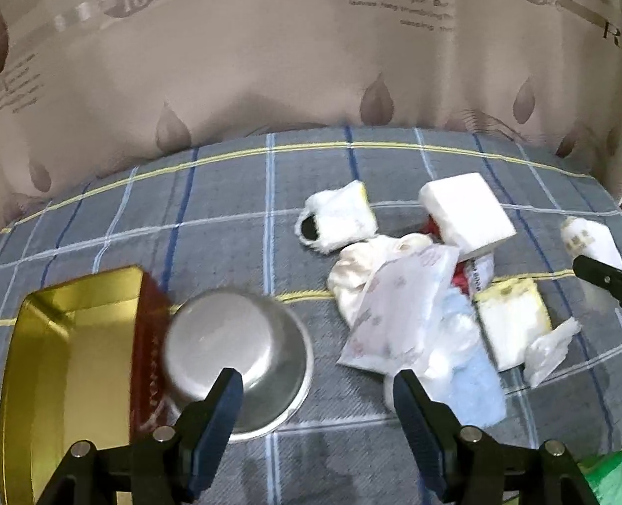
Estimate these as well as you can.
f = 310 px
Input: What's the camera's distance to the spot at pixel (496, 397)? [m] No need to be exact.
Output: The depth is 0.17 m.
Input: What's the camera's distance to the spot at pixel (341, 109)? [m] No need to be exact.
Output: The depth is 0.39 m.
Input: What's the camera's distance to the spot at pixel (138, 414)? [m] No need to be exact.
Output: The depth is 0.16 m.
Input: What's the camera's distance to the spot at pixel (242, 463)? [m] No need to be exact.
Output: The depth is 0.17 m.
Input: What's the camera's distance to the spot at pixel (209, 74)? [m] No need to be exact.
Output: The depth is 0.32 m.
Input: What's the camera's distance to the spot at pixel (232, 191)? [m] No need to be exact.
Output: The depth is 0.35 m.
